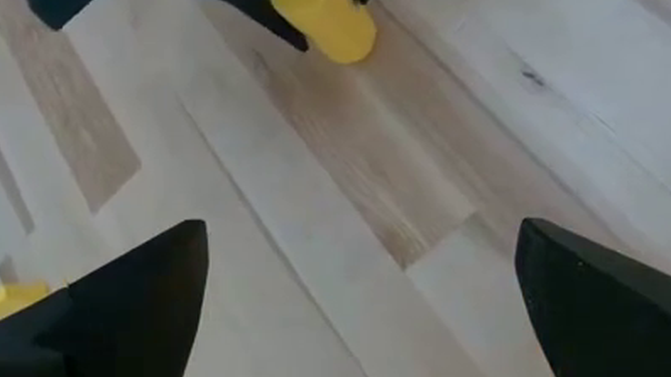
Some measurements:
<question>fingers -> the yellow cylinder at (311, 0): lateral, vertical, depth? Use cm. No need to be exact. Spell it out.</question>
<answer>one centimetre left, three centimetres up, fifteen centimetres forward</answer>
